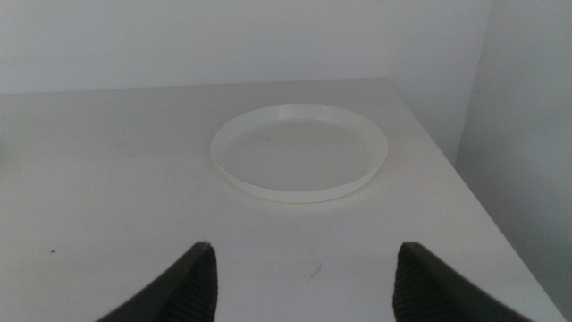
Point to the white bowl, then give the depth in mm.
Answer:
[299,150], 445 mm

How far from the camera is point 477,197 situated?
636mm

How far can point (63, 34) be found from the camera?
22.53 inches

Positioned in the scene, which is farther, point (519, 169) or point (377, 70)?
point (377, 70)

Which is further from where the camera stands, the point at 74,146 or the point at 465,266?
the point at 74,146

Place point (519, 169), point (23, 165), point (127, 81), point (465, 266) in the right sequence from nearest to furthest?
point (465, 266), point (23, 165), point (519, 169), point (127, 81)

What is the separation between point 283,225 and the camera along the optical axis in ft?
1.132

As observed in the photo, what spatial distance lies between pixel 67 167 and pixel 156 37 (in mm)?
239

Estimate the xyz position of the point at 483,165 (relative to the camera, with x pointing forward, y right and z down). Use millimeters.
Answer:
(617, 309, 4)

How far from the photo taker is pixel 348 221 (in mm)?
346

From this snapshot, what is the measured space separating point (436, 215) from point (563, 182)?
20.6 centimetres

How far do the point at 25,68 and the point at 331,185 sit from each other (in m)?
0.499

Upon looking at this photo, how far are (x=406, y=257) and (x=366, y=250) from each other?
0.705 ft

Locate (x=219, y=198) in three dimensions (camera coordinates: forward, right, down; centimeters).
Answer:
(38.3, -5.7, 3.3)

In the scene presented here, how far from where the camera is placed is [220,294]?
0.937 feet

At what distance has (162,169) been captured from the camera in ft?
1.405

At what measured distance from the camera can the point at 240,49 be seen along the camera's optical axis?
595 millimetres

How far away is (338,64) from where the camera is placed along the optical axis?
2.014 ft
